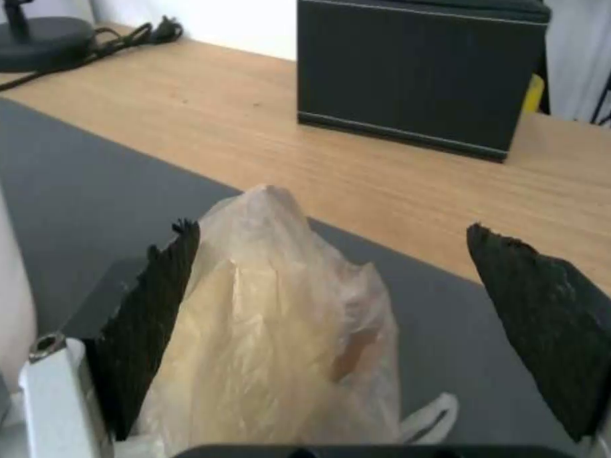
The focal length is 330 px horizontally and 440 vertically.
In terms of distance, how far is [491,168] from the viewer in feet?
0.95

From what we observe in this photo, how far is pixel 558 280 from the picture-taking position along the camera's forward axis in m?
0.08

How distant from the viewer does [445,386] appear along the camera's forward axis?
0.16 meters

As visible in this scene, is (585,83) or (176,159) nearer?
(176,159)

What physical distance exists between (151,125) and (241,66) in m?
0.16

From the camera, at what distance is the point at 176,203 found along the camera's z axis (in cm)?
24.4

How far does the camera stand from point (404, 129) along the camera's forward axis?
1.008 ft

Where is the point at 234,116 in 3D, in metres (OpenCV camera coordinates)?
(-0.074, -0.087, 0.339)

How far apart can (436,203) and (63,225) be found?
0.27m

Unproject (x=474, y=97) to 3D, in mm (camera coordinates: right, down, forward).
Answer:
(143, -84, 275)

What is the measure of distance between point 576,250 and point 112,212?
12.94 inches

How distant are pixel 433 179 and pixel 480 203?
40mm

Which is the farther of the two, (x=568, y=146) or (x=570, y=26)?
(x=570, y=26)

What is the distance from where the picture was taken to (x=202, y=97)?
0.37m

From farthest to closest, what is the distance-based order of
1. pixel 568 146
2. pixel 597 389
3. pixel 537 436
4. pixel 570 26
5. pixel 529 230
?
pixel 570 26 > pixel 568 146 > pixel 529 230 > pixel 537 436 > pixel 597 389

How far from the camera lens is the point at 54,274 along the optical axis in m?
0.20

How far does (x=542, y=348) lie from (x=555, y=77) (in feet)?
8.41

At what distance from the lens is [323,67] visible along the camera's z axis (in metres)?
0.30

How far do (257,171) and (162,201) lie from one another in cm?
7.6

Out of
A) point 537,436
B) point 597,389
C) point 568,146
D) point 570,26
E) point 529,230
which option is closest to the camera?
point 597,389

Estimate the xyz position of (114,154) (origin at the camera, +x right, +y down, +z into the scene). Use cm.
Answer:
(-16.6, -4.9, 28.5)

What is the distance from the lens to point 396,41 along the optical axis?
0.28 metres

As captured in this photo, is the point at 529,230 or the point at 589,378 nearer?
the point at 589,378
